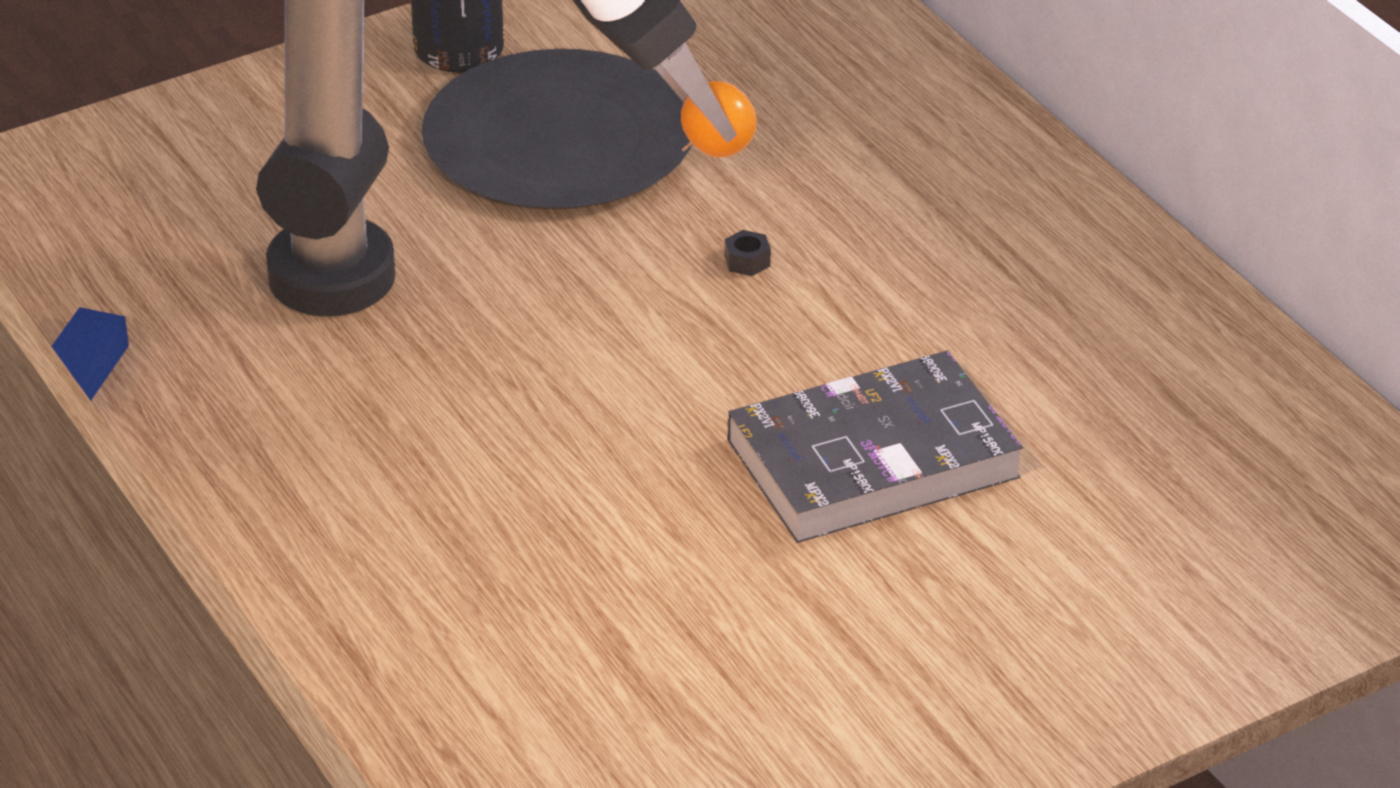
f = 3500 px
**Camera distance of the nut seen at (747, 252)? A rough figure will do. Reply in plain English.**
3.2 meters, roughly.

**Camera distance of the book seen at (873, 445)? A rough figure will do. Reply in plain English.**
2.9 meters, roughly.

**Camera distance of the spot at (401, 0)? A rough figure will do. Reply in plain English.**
4.6 meters, roughly.

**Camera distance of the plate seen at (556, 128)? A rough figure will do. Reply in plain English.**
3.3 meters, roughly.

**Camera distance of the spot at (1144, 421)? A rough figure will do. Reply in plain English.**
3.0 meters, roughly.

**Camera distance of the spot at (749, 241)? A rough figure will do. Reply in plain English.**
3.2 meters, roughly.

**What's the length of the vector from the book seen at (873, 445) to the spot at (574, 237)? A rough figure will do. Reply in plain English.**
Approximately 0.4 meters.

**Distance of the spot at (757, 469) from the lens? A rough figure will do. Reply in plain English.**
It's 2.9 meters away.

